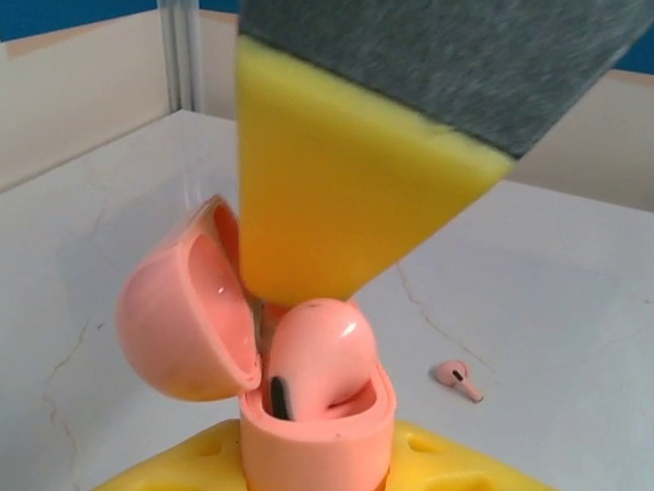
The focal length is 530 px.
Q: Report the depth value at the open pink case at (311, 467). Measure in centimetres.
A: Approx. 6.5 cm
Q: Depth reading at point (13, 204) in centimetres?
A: Approx. 49.9 cm
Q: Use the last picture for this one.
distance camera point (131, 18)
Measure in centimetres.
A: Approx. 67.4 cm
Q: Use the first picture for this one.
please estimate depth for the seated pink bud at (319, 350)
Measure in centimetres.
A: Approx. 7.0 cm
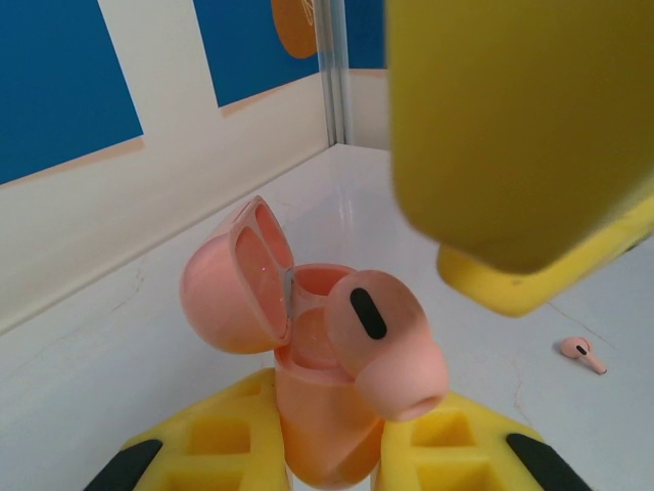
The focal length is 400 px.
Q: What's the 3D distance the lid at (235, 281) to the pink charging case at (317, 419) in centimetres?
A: Approx. 2.9 cm
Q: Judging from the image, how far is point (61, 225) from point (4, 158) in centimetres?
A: Approx. 8.5 cm
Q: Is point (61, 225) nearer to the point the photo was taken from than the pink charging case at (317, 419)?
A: No
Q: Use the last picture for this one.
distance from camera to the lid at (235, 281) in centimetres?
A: Approx. 6.7 cm
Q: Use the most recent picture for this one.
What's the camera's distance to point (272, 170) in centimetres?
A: Approx. 70.8 cm
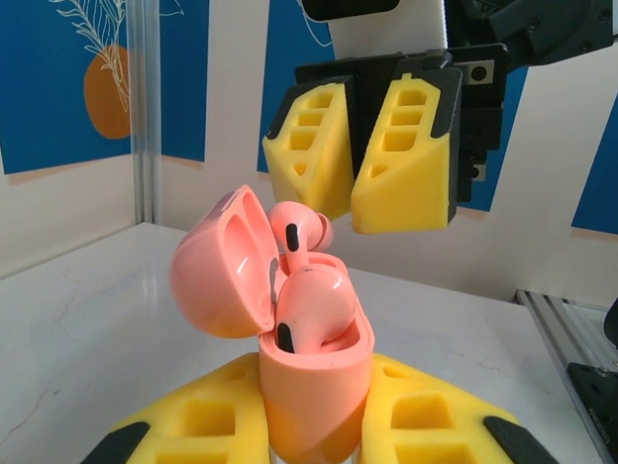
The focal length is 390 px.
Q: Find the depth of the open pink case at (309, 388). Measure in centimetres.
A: Approx. 6.3 cm
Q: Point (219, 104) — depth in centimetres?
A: Approx. 71.9 cm
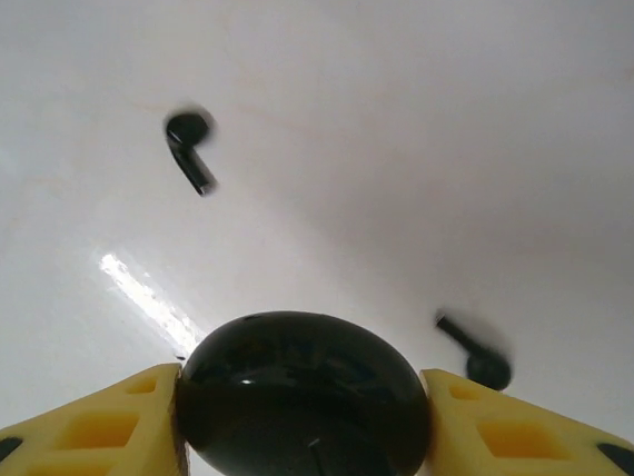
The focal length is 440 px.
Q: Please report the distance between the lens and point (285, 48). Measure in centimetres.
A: Approx. 16.7 cm
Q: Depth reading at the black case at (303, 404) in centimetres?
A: Approx. 7.2 cm
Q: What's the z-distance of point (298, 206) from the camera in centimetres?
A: Approx. 17.0 cm
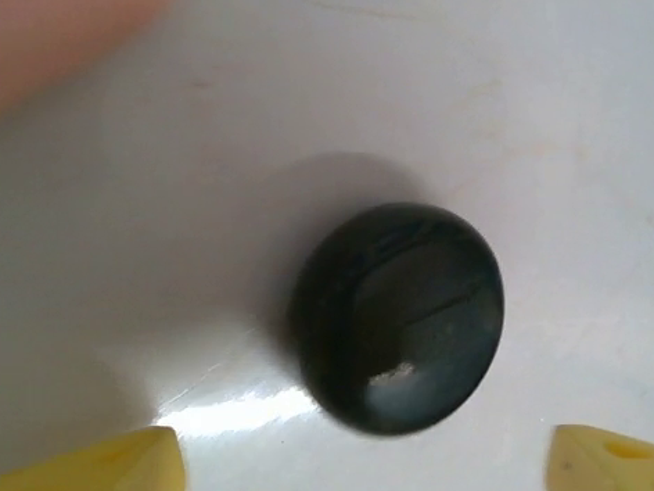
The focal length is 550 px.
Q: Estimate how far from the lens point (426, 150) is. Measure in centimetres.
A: Approx. 12.1 cm
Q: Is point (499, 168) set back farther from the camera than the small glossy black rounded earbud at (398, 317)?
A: Yes
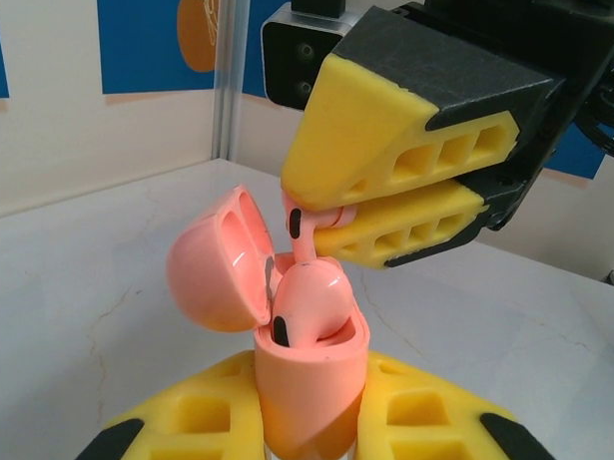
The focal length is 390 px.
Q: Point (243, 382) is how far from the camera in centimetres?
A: Approx. 7.2 cm
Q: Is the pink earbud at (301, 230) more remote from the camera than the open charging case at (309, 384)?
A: Yes
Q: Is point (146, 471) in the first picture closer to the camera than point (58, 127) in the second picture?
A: Yes
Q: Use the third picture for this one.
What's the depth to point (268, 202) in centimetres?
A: Approx. 74.6 cm
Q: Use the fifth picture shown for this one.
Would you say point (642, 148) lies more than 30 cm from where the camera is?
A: No
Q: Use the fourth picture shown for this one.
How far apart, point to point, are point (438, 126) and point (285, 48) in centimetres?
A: Approx. 6.5 cm
